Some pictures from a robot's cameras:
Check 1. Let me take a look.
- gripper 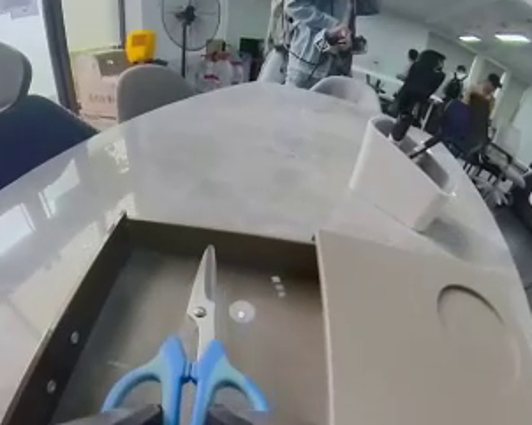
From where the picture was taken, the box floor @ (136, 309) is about 165 millimeters away.
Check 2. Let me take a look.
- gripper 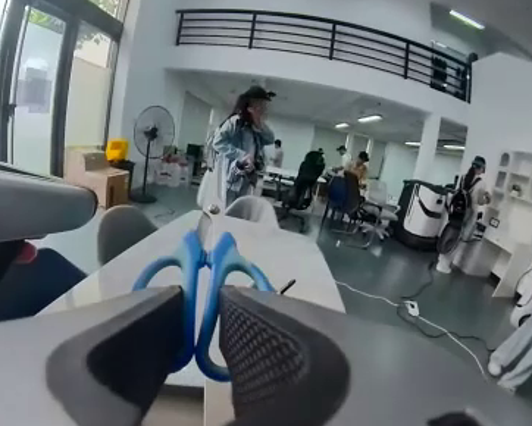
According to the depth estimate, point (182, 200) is 3363 millimeters from the camera.
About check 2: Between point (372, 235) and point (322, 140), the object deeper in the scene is point (322, 140).
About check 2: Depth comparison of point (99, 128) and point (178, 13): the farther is point (178, 13).
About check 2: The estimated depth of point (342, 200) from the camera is 3268 millimeters.
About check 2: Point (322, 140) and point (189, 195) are 5015 millimeters apart.
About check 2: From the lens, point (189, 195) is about 3683 millimeters away.
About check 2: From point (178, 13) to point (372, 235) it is 5372 millimeters.
